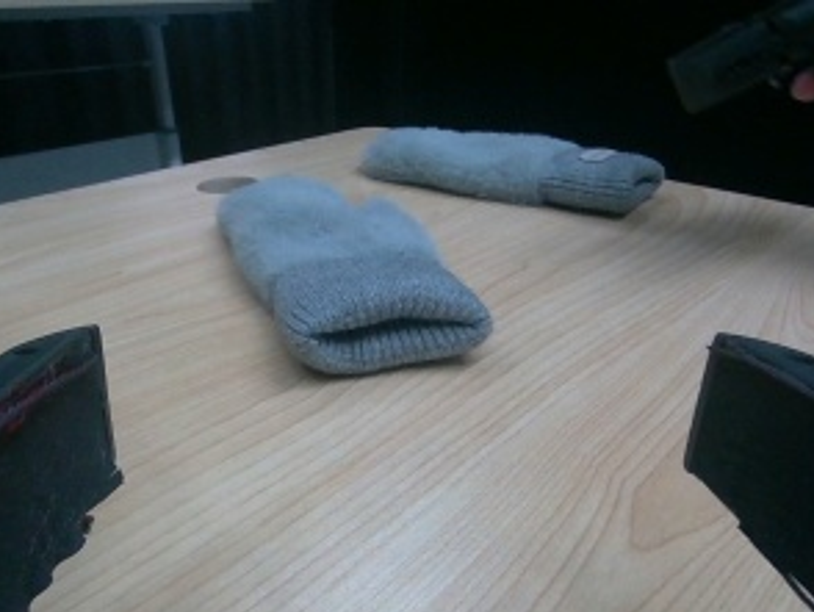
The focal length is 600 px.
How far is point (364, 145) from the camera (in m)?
0.607
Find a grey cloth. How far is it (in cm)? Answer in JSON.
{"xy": [527, 170], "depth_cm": 41.5}
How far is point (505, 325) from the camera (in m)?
0.275
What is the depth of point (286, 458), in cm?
19.9
